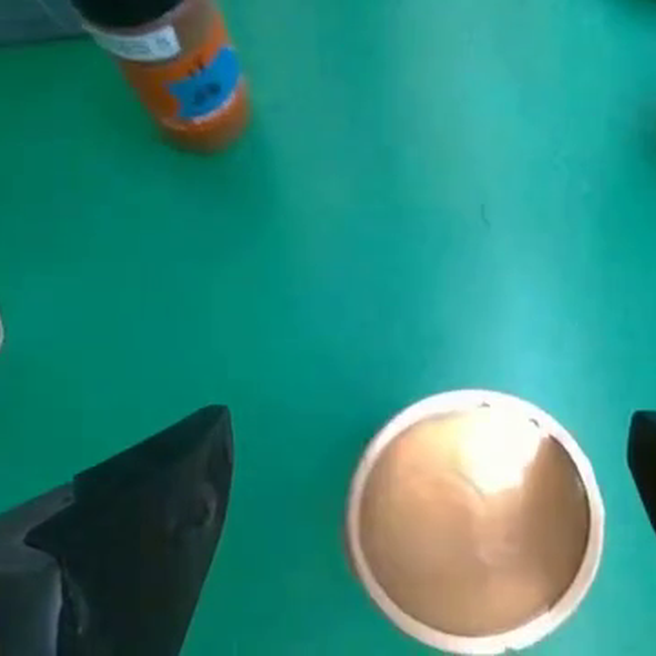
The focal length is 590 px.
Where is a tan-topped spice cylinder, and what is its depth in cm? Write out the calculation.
Pixel: (476, 509)
Endpoints: (383, 429), (568, 615)
Apparent size = sqrt((568 - 383)^2 + (615 - 429)^2) = 262 px
Actual size ≈ 5.8 cm
Depth = focal length * actual size / apparent size = 590 * 5.8 / 262 = 13.1 cm
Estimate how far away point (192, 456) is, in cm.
8.4
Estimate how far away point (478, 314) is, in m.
0.257
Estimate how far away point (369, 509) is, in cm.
13.8
